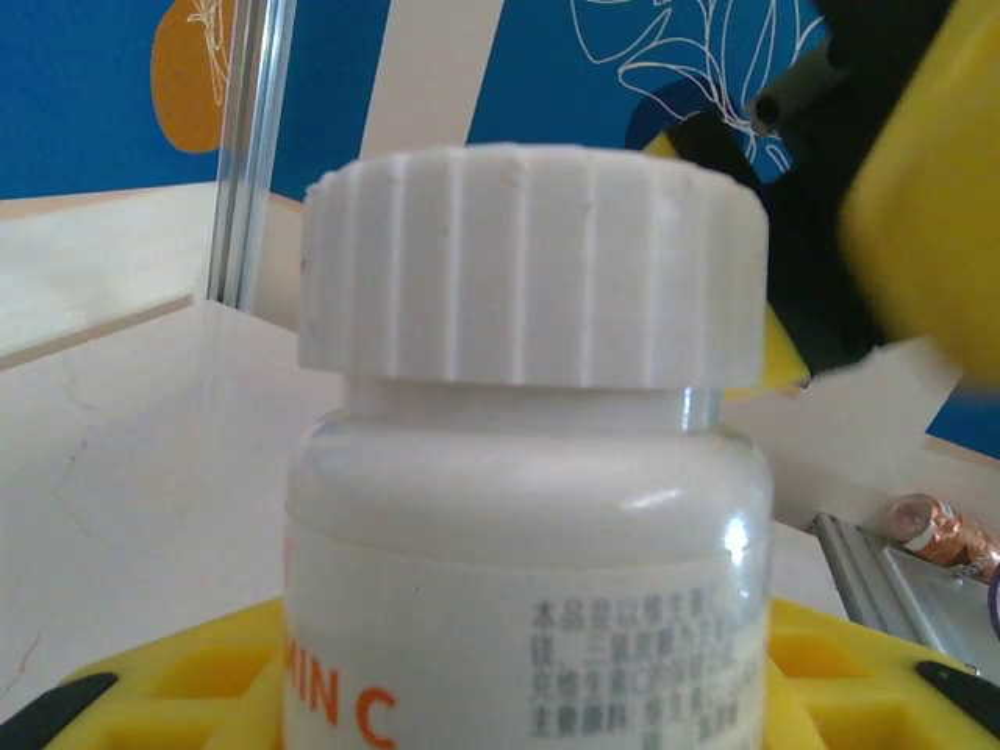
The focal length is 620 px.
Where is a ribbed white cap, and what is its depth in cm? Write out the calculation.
Location: (480, 264)
Edges: (530, 383), (538, 147)
Span in the image = sqrt((538 - 530)**2 + (383 - 147)**2) = 236 px
Real span ~ 1.6 cm
Distance = focal length * real span / span in the image = 620 * 1.6 / 236 = 4.2 cm
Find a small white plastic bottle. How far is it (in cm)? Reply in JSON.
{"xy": [528, 519], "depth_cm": 4.0}
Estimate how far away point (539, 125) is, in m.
0.612
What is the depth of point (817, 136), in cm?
12.8
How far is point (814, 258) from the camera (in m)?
0.129
